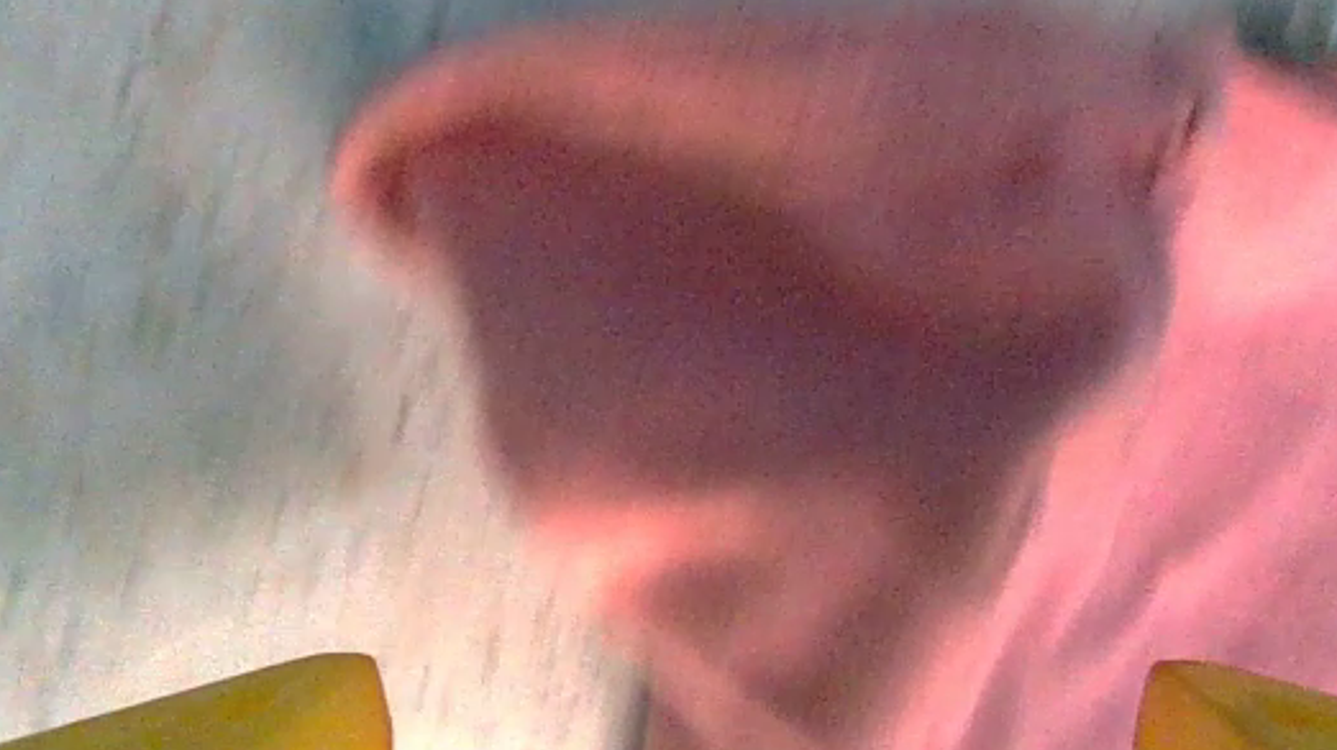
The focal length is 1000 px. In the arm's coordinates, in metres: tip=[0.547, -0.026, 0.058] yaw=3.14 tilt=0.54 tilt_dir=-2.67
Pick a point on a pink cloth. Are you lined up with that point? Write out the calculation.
Pink cloth: pixel (805, 282)
Spot straight below the gripper: (614, 552)
Error right in the image ≈ 0.018 m
Error up in the image ≈ 0.036 m
Image right, in the arm's axes = (cos(yaw), sin(yaw)) = (cos(3.14), sin(3.14)) = (-1.000, 0.002)
Image up, in the arm's axes = (-sin(yaw), cos(yaw)) = (-0.002, -1.000)
Move = error right × image right + error up × image up = 0.018 × (-1.000, 0.002) + 0.036 × (-0.002, -1.000) = (-0.018, -0.036) m
Target = tip + move = (0.547, -0.026) + (-0.018, -0.036) = (0.529, -0.062) m
Distance to move = √((-0.018)² + (-0.036)²) = 0.040 m
Lined up (within 0.02 m)? 0.040 ≥ 0.02, so no
